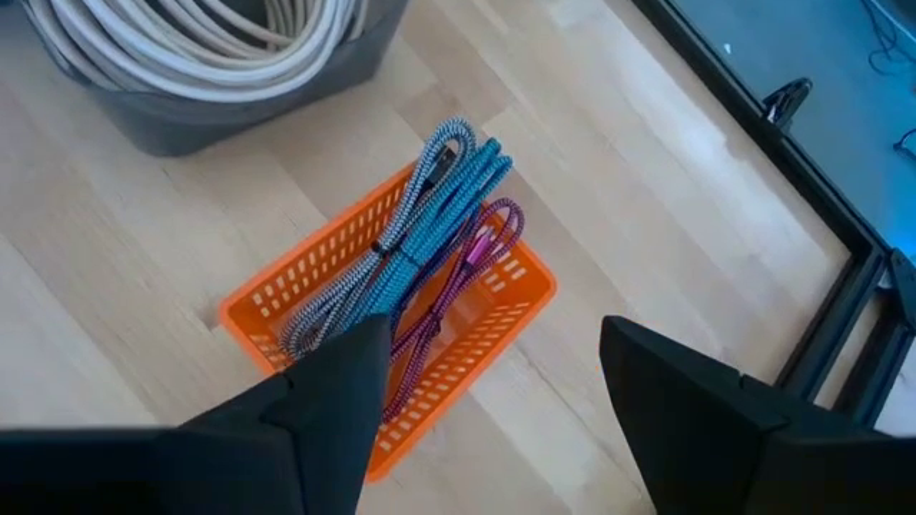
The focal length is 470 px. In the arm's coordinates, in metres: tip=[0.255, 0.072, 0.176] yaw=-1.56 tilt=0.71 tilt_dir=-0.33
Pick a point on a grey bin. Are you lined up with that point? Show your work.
Grey bin: at (169, 123)
Where the gripper would land if lowered straight down: (385, 374)
Offset right in the picture ≈ -0.134 m
Offset up in the picture ≈ 0.132 m
Picture right, in the arm's axes = (cos(yaw), sin(yaw)) = (cos(-1.56), sin(-1.56)) = (0.011, -1.000)
Picture up, in the arm's axes = (-sin(yaw), cos(yaw)) = (1.000, 0.011)
Move = offset right · picture right + offset up · picture up = -0.134 · (0.011, -1.000) + 0.132 · (1.000, 0.011) = (0.131, 0.135) m
Target = tip + move = (0.255, 0.072) + (0.131, 0.135) = (0.386, 0.207) m
Distance to move = √(0.131² + 0.135²) = 0.188 m
Lined up (within 0.02 m)? 0.188 ≥ 0.02, so no
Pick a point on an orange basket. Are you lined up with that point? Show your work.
Orange basket: at (504, 299)
Where the gripper would land if lowered straight down: (385, 374)
Offset right in the picture ≈ 0.074 m
Offset up in the picture ≈ 0.048 m
Picture right, in the arm's axes = (cos(yaw), sin(yaw)) = (cos(-1.56), sin(-1.56)) = (0.011, -1.000)
Picture up, in the arm's axes = (-sin(yaw), cos(yaw)) = (1.000, 0.011)
Move = offset right · picture right + offset up · picture up = 0.074 · (0.011, -1.000) + 0.048 · (1.000, 0.011) = (0.049, -0.073) m
Target = tip + move = (0.255, 0.072) + (0.049, -0.073) = (0.304, -0.001) m
Distance to move = √(0.049² + (-0.073)²) = 0.088 m
Lined up (within 0.02 m)? 0.088 ≥ 0.02, so no
